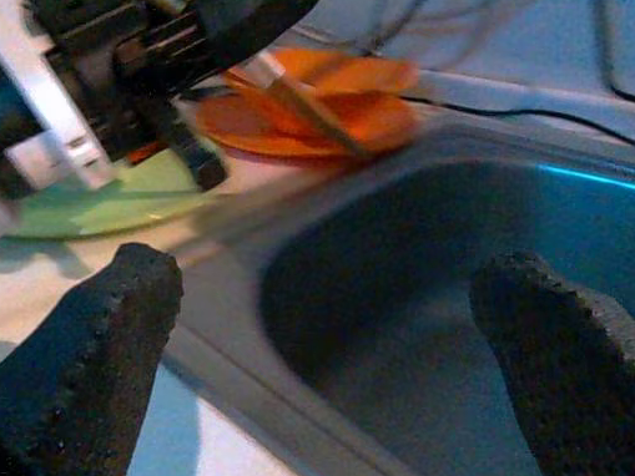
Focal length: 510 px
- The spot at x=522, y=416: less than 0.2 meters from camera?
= Yes
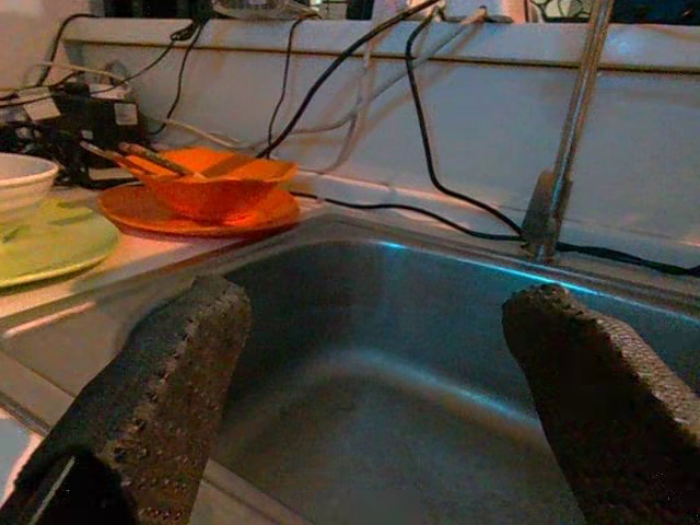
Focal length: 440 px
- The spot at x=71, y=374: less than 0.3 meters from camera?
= Yes
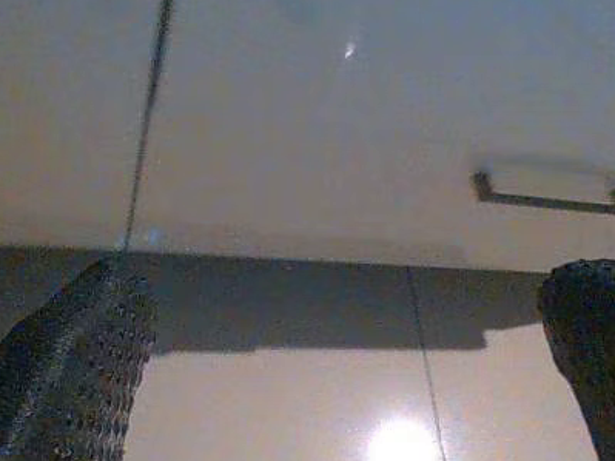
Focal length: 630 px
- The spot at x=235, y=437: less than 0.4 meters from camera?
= No
